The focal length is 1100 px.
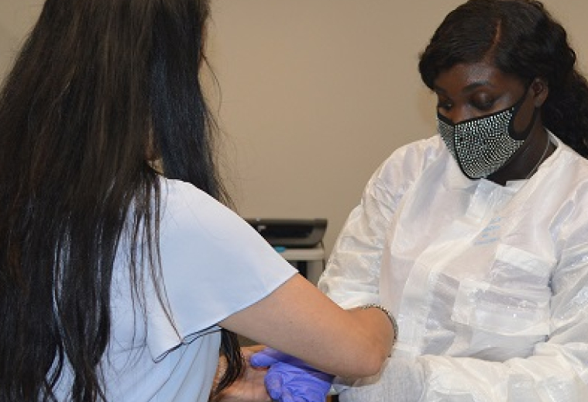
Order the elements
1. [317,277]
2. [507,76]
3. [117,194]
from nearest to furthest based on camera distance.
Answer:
[117,194], [507,76], [317,277]

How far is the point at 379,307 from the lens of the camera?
146 centimetres

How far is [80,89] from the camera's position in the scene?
3.69 feet

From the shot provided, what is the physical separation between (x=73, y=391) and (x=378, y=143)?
3.72 meters

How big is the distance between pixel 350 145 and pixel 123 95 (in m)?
3.66

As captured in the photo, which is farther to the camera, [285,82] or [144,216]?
[285,82]

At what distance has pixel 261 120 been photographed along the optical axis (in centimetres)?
475

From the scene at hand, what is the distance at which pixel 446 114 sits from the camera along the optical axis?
1.83m

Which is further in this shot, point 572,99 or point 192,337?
point 572,99

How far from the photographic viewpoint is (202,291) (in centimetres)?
113

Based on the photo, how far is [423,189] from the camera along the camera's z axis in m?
1.92

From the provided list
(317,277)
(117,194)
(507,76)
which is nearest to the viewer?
(117,194)

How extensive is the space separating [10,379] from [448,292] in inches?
32.5

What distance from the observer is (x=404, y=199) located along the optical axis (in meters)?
1.92

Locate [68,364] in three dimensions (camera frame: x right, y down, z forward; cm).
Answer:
(-23, 17, 113)

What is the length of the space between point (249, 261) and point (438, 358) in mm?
571

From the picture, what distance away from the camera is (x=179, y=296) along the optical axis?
113 centimetres

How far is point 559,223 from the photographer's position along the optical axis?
1.69 meters

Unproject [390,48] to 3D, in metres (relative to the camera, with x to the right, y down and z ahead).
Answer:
(0.41, -0.64, 4.71)

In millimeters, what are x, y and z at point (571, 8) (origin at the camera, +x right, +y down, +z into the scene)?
(1167, -808, 4691)

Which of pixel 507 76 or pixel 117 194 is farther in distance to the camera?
pixel 507 76

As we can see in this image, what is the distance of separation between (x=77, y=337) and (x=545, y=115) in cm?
108

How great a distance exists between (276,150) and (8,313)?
12.1 feet
